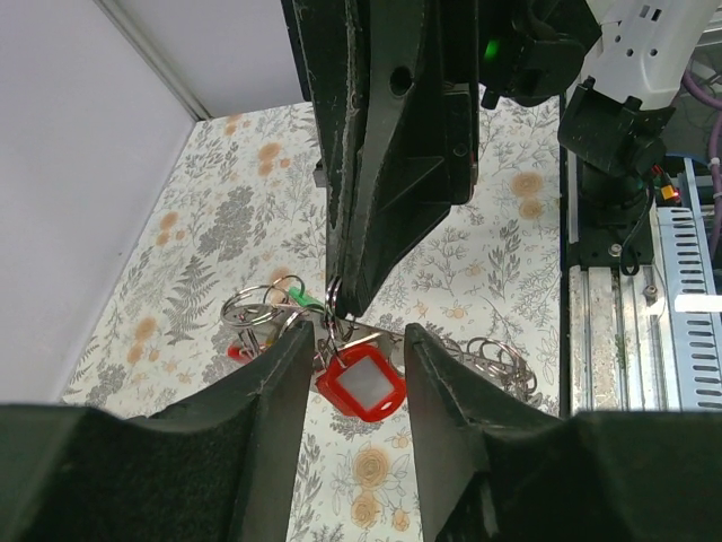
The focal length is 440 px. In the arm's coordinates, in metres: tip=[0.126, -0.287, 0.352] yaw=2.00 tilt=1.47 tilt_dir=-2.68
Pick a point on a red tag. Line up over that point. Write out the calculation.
Red tag: at (367, 388)
Going straight down, the gripper lands at: (358, 338)
Error right in the image ≈ -0.002 m
Error up in the image ≈ -0.012 m
Image right, in the arm's axes = (cos(yaw), sin(yaw)) = (cos(2.00), sin(2.00)) = (-0.416, 0.909)
Image up, in the arm's axes = (-sin(yaw), cos(yaw)) = (-0.909, -0.416)
Move = error right × image right + error up × image up = -0.002 × (-0.416, 0.909) + (-0.012) × (-0.909, -0.416) = (0.012, 0.003) m
Target = tip + move = (0.126, -0.287) + (0.012, 0.003) = (0.138, -0.284) m
Distance to move = √(0.012² + 0.003²) = 0.012 m
Lined up to begin with (within 0.02 m)? 0.012 < 0.02, so yes
